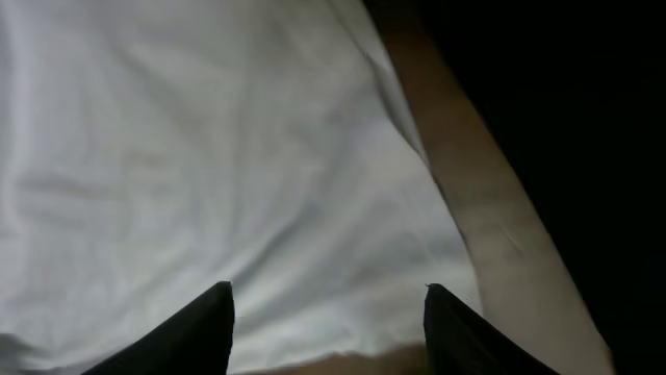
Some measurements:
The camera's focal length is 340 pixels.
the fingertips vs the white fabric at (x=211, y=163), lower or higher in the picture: lower
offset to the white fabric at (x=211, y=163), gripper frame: left 0.065 metres, up 0.006 metres, forward 0.101 metres
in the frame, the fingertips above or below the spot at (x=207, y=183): below
